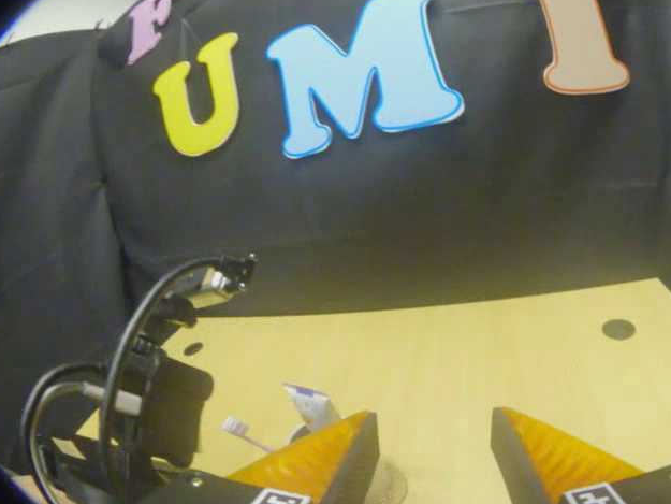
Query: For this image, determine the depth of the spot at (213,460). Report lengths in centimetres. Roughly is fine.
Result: 41
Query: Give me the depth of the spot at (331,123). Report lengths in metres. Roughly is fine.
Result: 0.60
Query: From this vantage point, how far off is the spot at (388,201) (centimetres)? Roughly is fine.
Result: 61
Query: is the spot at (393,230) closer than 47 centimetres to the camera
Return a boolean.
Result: false
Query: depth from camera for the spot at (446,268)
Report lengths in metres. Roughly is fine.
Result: 0.62
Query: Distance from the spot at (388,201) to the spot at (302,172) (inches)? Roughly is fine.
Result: 8
